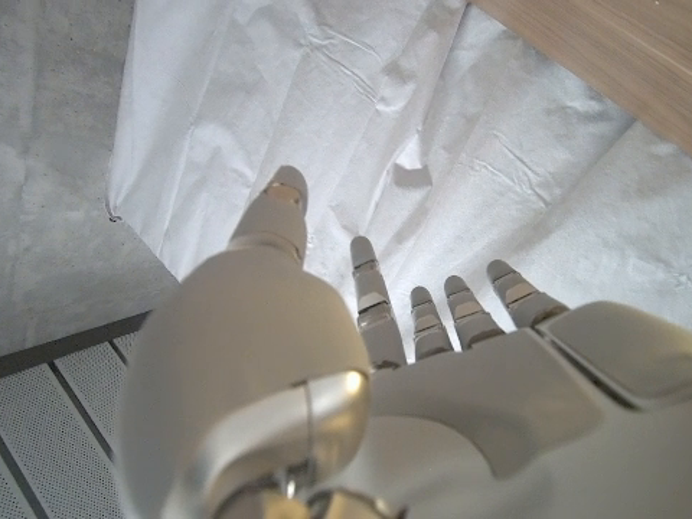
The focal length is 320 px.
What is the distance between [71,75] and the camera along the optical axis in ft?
2.853

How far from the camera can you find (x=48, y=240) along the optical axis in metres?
1.089

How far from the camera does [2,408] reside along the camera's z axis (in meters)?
1.105

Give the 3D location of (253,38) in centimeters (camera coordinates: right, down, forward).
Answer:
(-19.2, -42.7, 71.3)

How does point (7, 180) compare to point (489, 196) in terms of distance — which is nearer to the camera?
point (489, 196)

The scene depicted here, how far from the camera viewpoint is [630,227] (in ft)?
1.415

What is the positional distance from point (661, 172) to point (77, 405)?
67.28 inches

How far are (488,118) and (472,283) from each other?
0.809 feet

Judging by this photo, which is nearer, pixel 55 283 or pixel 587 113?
pixel 587 113

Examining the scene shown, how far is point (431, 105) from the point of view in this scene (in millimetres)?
547

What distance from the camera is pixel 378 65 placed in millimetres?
591

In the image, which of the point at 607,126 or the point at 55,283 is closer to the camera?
the point at 607,126

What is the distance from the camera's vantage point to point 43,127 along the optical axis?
2.950 ft

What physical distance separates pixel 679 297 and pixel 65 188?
1.465 meters

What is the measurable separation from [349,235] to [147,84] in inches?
25.78

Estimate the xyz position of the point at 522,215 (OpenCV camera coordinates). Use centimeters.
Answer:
(28.5, -6.4, 49.5)

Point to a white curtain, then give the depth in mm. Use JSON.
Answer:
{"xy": [483, 159], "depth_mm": 515}

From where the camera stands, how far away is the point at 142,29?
0.806 metres
